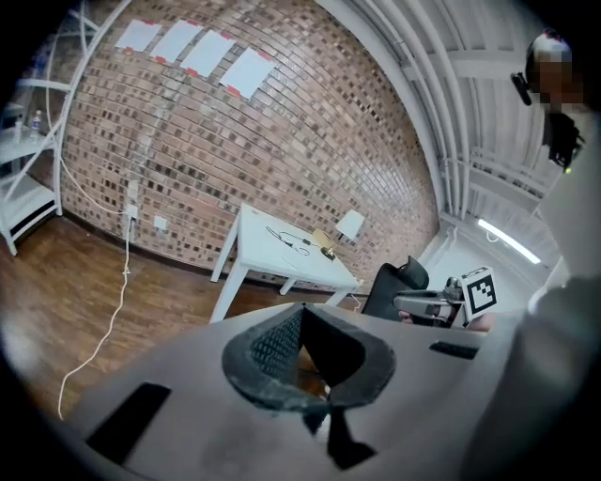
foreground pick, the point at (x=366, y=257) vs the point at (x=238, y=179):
The point at (x=238, y=179)
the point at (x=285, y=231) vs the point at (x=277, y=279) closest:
The point at (x=285, y=231)
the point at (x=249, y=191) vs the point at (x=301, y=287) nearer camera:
The point at (x=249, y=191)
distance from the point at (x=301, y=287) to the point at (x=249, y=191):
4.2 feet
